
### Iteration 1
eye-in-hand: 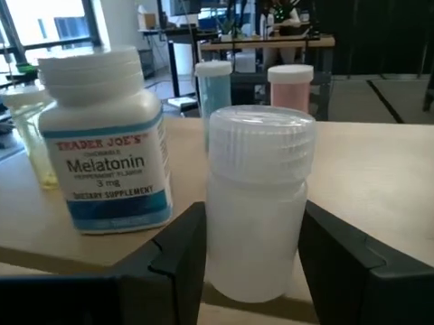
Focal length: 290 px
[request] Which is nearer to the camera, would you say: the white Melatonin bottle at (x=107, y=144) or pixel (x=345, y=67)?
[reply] The white Melatonin bottle at (x=107, y=144).

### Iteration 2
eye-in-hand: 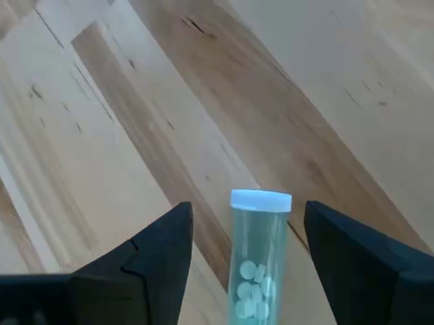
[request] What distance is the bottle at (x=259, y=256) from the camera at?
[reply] 136 mm.
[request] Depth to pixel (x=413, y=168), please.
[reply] 129 mm.
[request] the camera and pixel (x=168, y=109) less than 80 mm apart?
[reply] No.
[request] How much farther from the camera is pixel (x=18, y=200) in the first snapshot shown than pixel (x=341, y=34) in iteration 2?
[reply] 37 mm.
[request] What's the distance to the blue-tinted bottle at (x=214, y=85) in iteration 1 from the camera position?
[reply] 211 mm.
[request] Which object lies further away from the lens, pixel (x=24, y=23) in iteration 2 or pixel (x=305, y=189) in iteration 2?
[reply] Pixel (x=24, y=23) in iteration 2.
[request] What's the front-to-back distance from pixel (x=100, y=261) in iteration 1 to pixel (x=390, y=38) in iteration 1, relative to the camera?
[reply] 3787 mm.
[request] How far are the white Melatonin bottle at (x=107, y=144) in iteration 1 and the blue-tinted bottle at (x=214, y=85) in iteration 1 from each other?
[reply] 109 mm.
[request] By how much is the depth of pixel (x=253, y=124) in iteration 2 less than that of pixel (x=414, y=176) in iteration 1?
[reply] 23 mm.
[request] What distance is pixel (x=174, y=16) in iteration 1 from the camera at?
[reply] 3311 mm.
